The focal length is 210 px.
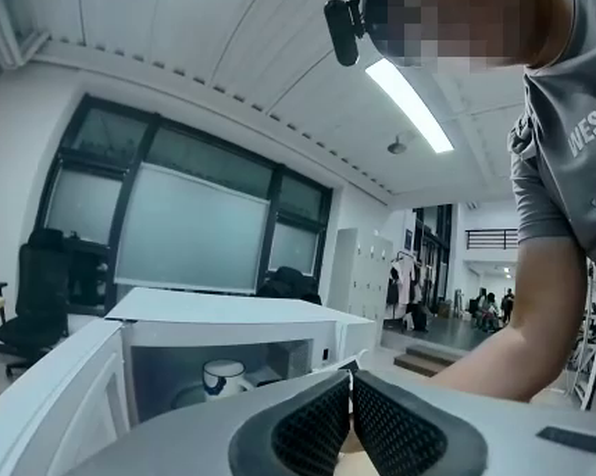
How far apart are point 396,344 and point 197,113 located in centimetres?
437.0

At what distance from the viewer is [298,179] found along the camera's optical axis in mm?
3348

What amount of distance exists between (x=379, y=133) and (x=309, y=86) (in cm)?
103.1

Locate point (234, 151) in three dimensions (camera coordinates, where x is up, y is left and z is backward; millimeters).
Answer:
(1158, 880, -2834)

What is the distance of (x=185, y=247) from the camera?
2.469 metres

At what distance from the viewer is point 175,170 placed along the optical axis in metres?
2.500

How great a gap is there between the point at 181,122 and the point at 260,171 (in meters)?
1.218

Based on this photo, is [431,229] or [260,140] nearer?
[260,140]

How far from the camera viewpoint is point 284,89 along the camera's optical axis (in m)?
2.089

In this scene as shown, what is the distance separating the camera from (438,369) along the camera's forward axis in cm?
201.6

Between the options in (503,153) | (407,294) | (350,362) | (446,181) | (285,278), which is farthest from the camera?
(407,294)

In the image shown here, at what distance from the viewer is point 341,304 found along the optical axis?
2723 mm

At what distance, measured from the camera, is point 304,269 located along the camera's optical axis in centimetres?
326.5

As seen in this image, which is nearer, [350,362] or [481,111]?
[350,362]

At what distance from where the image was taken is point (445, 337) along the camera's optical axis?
284.0 cm

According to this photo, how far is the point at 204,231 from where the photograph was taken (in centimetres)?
260.8

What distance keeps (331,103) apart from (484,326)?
5.413 m

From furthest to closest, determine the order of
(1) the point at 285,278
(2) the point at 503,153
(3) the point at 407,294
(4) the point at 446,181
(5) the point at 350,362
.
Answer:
(3) the point at 407,294, (4) the point at 446,181, (2) the point at 503,153, (1) the point at 285,278, (5) the point at 350,362

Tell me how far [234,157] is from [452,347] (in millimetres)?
4252

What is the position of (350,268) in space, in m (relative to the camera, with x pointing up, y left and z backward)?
(-0.408, -0.702, -2.733)

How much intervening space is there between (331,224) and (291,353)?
2992 mm

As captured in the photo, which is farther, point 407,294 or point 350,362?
point 407,294

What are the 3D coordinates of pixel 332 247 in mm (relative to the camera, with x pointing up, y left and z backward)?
(-143, -521, -3161)
